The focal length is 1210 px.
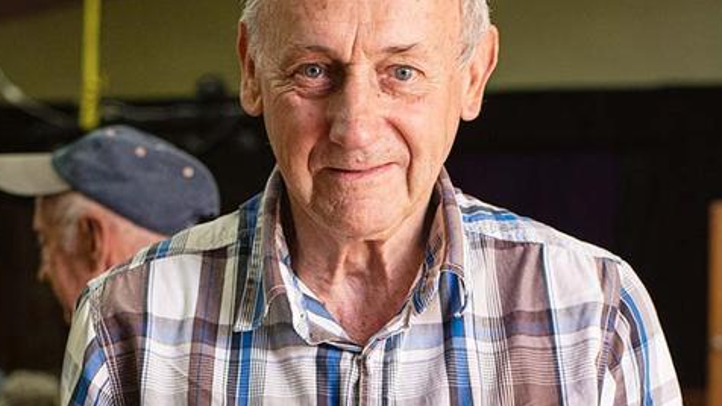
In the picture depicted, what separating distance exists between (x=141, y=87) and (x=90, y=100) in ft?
13.8

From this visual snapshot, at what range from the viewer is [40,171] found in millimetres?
2074

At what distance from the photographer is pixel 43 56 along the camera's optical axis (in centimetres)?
849

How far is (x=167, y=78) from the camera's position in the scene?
835cm

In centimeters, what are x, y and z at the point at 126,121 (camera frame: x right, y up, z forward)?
(-133, 46, 683)

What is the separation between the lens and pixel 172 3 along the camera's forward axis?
8397mm

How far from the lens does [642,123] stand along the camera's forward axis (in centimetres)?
752

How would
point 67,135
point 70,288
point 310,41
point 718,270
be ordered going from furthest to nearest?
point 67,135 > point 718,270 > point 70,288 > point 310,41

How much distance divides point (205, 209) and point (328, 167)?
35.0 inches

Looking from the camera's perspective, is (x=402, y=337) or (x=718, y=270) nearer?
(x=402, y=337)

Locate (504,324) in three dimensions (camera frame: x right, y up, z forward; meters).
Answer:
(0.15, -0.13, 1.29)

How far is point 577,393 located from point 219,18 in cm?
732

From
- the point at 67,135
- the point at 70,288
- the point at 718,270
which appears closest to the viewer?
the point at 70,288

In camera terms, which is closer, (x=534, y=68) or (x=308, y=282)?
(x=308, y=282)

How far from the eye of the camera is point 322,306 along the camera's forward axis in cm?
129

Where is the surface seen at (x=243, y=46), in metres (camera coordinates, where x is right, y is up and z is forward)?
(-0.13, 0.17, 1.30)

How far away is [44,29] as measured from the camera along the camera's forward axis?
8.53 meters

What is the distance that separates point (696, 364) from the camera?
7.49 m

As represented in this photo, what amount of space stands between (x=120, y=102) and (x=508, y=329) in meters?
6.83

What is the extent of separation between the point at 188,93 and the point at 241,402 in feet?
23.4

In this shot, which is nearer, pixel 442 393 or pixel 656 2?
pixel 442 393

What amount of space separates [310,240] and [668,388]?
420 millimetres

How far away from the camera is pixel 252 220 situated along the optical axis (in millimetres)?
1351
